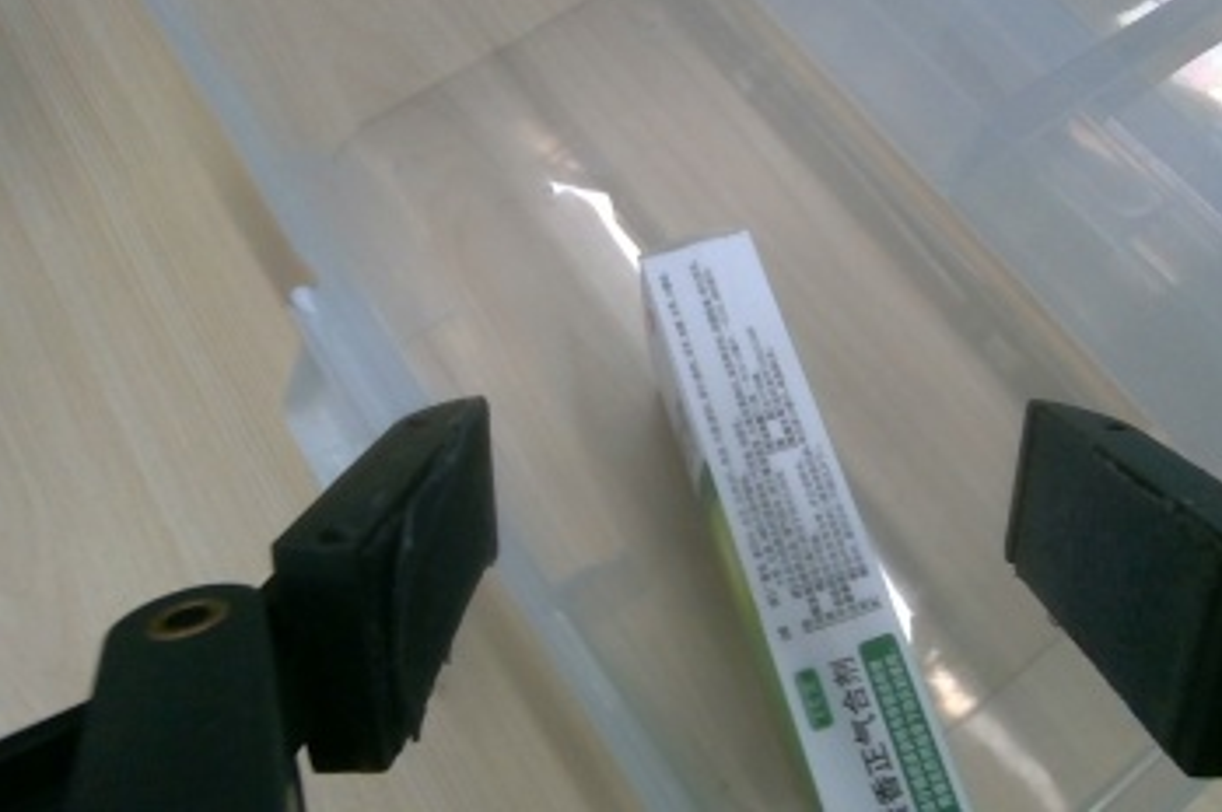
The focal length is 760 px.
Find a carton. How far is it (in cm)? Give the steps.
Position in the image: (796, 565)
Endpoints: (733, 562), (857, 514)
Size in the image = sqrt((857 - 733)**2 + (562 - 514)**2) = 133 px
Real size ~ 2.8 cm
Depth = focal length * real size / size in the image = 760 * 2.8 / 133 = 16.0 cm
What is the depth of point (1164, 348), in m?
0.277
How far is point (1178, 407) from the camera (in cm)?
27.0
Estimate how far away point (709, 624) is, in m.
0.248
